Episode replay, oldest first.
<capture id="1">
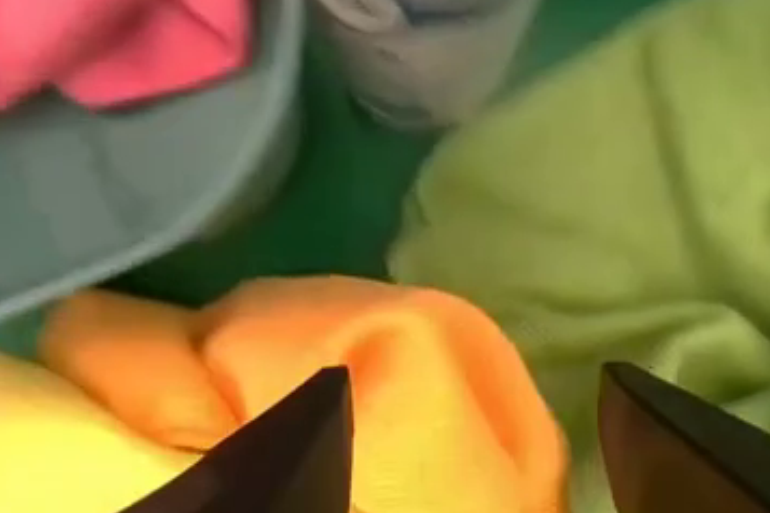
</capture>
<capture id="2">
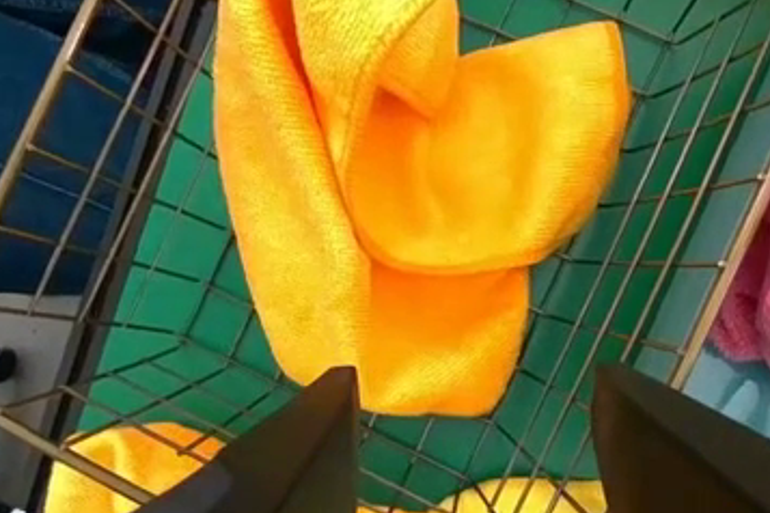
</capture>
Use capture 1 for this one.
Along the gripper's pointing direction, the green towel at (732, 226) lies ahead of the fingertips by 14.0 cm.
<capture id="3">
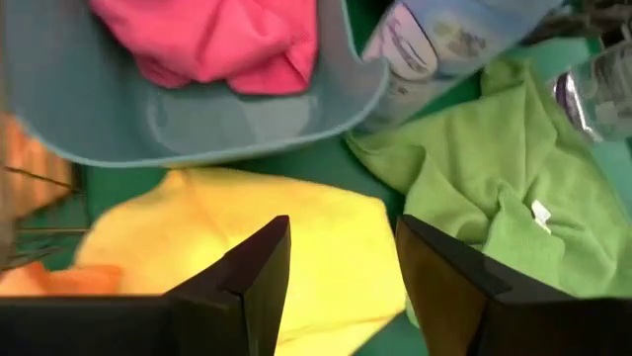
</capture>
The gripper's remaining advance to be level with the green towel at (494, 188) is 17.6 cm.
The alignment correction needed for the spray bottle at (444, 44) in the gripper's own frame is 5.0 cm right and 6.2 cm up.
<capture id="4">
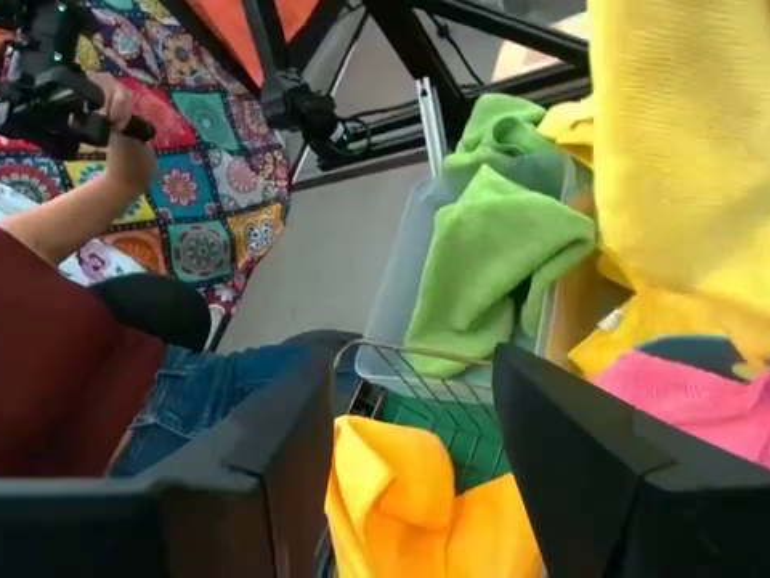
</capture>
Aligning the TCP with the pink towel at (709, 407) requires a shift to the right.
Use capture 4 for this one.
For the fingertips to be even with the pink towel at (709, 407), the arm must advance 13.3 cm.
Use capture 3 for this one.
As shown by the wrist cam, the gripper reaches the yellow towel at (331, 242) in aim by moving down.
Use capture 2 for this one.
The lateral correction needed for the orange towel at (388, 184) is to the left.
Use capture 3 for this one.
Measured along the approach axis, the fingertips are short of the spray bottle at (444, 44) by 6.6 cm.
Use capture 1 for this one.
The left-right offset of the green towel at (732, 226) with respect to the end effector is 10.3 cm right.
